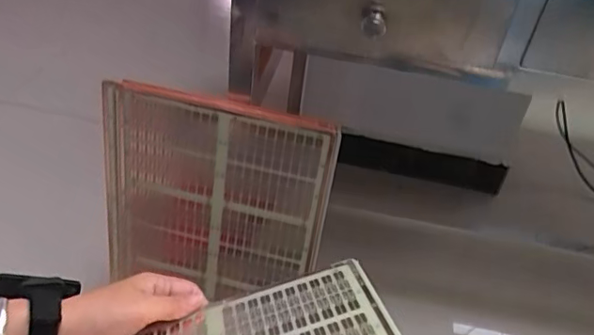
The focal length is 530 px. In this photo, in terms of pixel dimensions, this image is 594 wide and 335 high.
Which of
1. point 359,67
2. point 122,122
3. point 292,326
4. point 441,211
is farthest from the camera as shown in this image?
point 441,211

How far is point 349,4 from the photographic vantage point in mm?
548

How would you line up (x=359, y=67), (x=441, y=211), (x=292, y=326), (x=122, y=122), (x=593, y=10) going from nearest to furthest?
(x=292, y=326) → (x=593, y=10) → (x=122, y=122) → (x=359, y=67) → (x=441, y=211)

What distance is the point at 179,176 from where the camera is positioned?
2.199 ft

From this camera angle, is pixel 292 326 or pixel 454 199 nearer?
pixel 292 326

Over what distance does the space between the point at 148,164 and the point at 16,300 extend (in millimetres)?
282

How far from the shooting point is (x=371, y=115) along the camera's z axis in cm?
125.1

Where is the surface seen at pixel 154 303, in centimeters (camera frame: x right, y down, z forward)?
(-12.0, 11.4, 44.4)

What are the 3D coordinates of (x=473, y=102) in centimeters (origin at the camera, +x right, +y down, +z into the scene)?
(38.0, -14.1, 113.7)

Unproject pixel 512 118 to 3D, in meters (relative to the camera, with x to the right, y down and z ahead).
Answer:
(0.492, -0.113, 1.201)

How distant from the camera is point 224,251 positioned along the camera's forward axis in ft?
2.328

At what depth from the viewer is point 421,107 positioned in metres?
1.177

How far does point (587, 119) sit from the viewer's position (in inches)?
47.88

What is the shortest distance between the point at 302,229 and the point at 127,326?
286 mm

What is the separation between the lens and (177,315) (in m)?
0.455

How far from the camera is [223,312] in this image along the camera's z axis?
1.523 ft

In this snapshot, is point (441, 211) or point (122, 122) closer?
point (122, 122)

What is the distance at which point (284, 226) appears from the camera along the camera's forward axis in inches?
26.56

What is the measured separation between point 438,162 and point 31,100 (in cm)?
141.7

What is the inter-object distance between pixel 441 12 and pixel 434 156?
79.2cm

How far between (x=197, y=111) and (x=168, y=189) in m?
0.117

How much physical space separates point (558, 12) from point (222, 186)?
0.421 metres

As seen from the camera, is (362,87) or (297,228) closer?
(297,228)
